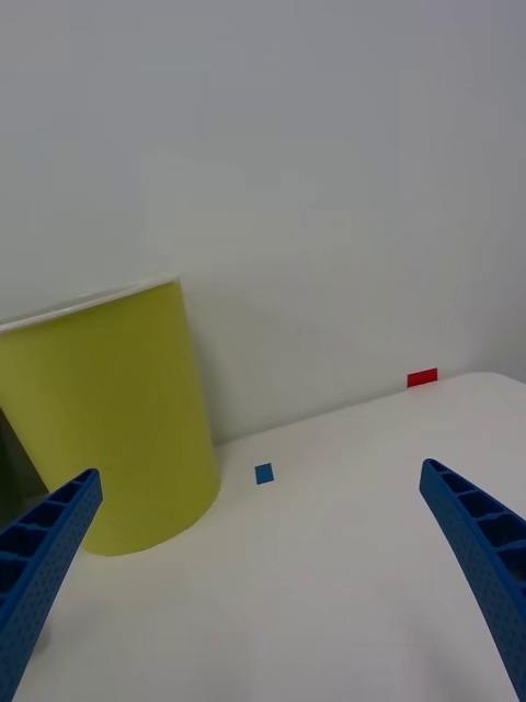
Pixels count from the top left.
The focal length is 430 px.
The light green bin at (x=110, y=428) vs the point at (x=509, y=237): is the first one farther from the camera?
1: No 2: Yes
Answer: 1
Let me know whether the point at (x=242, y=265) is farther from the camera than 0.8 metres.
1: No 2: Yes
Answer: 1
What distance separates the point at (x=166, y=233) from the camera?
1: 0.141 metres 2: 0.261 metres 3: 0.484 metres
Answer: 3
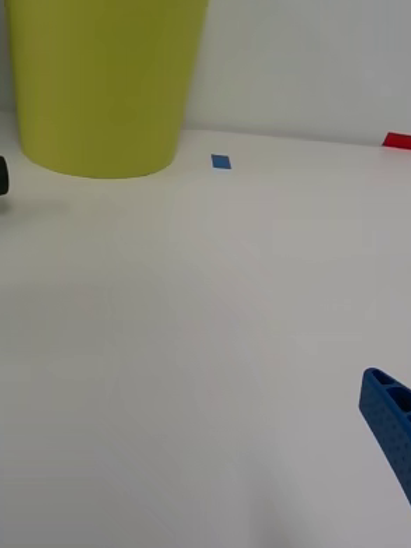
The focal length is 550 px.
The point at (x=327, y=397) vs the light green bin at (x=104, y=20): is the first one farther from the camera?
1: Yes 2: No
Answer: 2
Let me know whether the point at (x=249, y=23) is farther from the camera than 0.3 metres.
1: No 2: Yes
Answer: 2
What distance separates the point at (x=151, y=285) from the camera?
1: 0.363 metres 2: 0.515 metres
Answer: 1
